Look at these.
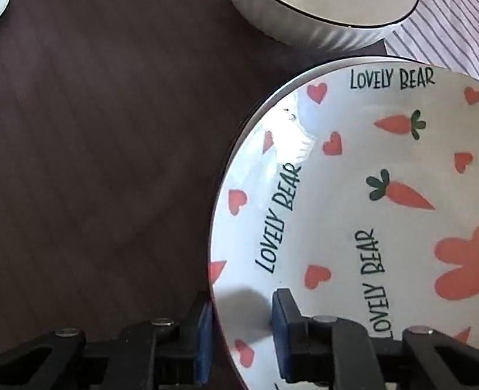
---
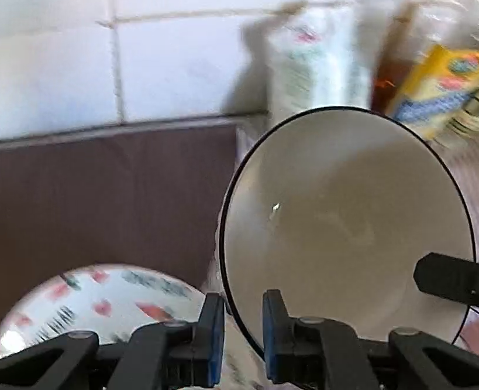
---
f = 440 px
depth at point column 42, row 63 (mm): 335
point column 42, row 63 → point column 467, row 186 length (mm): 445
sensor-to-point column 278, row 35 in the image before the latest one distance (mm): 213
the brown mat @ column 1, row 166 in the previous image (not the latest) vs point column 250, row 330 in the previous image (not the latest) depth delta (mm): 49
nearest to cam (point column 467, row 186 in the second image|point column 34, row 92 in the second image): point column 34, row 92 in the second image
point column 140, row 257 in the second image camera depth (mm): 353
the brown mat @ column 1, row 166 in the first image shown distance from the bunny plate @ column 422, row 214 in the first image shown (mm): 204
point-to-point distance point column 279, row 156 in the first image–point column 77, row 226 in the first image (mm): 96
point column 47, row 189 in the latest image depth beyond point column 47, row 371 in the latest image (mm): 287
